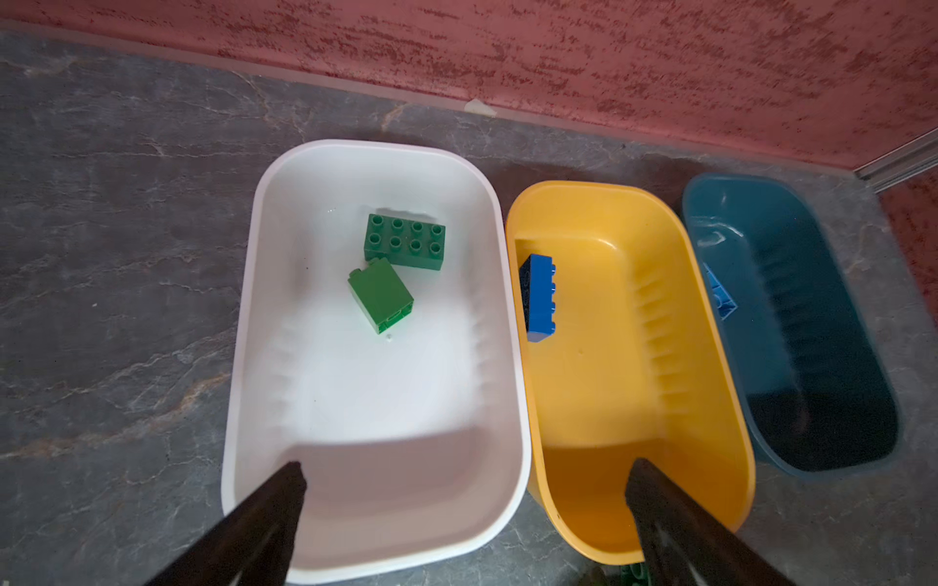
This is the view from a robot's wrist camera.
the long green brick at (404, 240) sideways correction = 5cm to the left.
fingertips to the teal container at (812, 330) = 41cm.
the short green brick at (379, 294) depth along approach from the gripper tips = 15cm.
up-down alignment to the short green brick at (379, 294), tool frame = 2cm down.
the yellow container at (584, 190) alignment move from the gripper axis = 10cm to the right, then 3cm up.
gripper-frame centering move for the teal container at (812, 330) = 34cm to the right, then 9cm down.
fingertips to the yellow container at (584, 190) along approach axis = 22cm.
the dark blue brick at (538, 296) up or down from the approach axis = Down.
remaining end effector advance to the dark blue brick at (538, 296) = 17cm.
